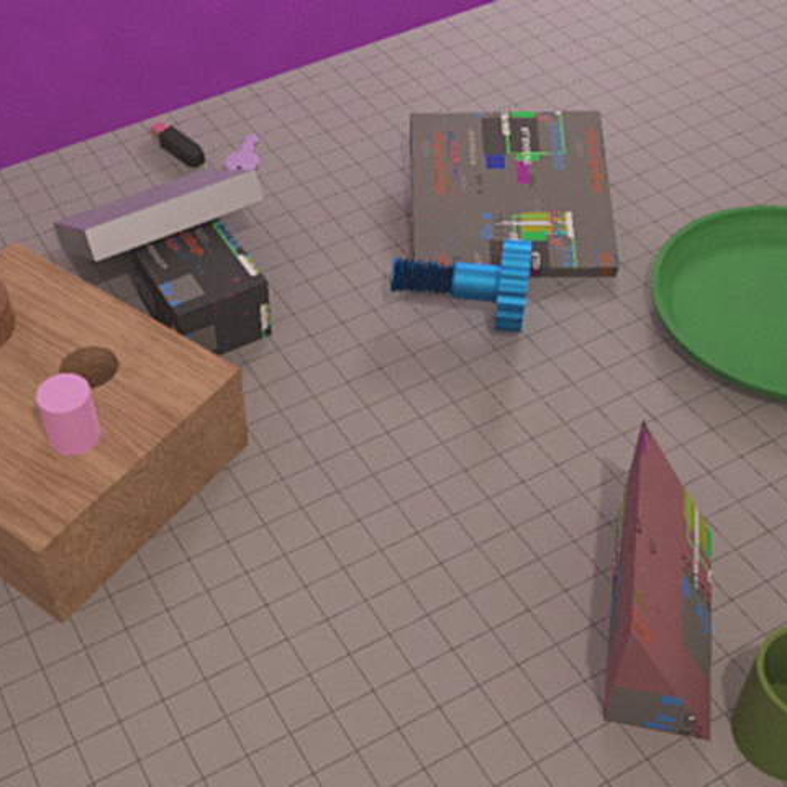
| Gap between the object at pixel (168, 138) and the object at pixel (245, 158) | 1.3 centimetres |
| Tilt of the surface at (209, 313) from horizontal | 89 deg |
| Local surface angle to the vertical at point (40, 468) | 90 deg |
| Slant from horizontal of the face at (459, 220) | 14 deg |
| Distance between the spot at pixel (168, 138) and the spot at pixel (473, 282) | 23.9 centimetres |
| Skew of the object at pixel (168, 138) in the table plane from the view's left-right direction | 46 deg |
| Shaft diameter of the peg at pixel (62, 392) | 2.3 centimetres |
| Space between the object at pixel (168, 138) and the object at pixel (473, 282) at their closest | 16.8 centimetres |
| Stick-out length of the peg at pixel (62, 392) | 2.8 centimetres |
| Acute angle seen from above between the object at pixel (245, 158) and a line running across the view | 79 deg |
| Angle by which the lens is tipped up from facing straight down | 42 deg |
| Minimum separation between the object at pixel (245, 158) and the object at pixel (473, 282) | 14.1 centimetres |
